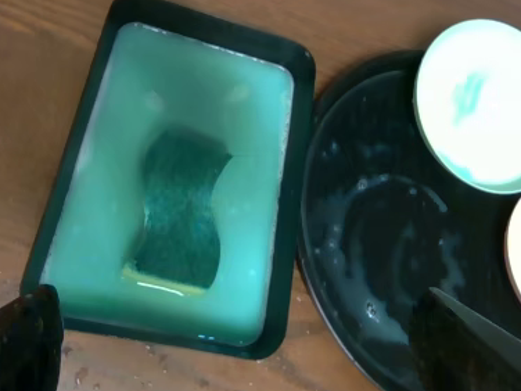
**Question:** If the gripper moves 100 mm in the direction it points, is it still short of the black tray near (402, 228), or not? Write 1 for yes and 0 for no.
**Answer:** 1

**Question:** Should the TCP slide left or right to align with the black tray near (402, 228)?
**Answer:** right

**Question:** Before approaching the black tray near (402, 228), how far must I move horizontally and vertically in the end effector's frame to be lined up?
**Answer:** right 155 mm; down 178 mm

